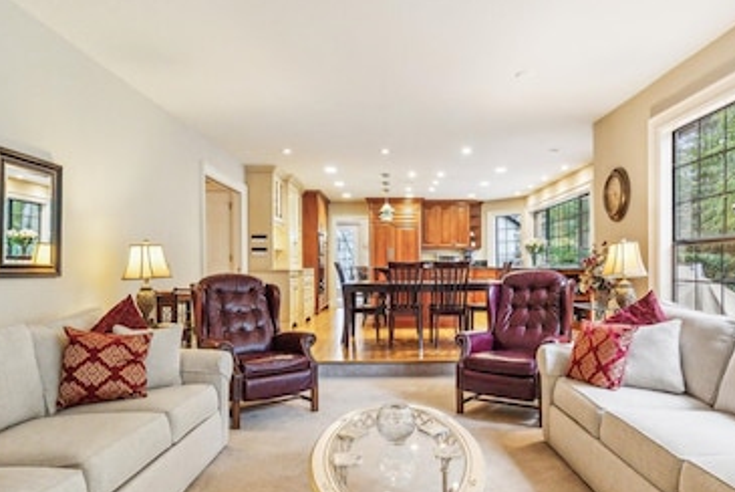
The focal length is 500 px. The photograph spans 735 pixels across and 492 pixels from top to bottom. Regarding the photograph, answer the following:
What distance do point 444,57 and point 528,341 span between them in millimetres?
2299

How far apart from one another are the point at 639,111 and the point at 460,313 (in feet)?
9.32

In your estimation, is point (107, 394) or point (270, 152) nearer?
point (107, 394)

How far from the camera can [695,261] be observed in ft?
13.4

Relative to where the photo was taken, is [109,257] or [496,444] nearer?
[496,444]

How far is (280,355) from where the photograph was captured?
13.0 feet

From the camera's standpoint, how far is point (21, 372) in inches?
93.4

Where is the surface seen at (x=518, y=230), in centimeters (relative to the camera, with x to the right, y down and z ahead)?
(346, -28, 1124)

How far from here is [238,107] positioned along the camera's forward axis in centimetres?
512

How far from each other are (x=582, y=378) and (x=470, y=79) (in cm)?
265

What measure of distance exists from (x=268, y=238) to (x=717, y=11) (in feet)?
19.8

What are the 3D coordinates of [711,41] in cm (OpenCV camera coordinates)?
(249, -145, 361)

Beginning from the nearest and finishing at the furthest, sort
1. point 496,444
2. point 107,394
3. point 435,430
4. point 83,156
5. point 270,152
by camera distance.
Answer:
point 435,430, point 107,394, point 496,444, point 83,156, point 270,152

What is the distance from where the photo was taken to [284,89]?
181 inches

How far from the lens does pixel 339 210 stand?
11.8m

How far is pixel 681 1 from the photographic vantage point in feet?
10.0

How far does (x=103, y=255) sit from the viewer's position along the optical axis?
4.12 meters

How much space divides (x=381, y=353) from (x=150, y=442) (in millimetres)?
3512

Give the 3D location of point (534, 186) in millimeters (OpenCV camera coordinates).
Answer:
(3275, -1099, 9688)

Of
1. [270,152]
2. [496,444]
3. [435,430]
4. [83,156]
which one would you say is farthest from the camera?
[270,152]

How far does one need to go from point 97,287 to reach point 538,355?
336 cm

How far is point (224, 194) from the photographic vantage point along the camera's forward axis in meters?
7.74

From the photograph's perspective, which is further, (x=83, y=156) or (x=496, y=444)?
(x=83, y=156)
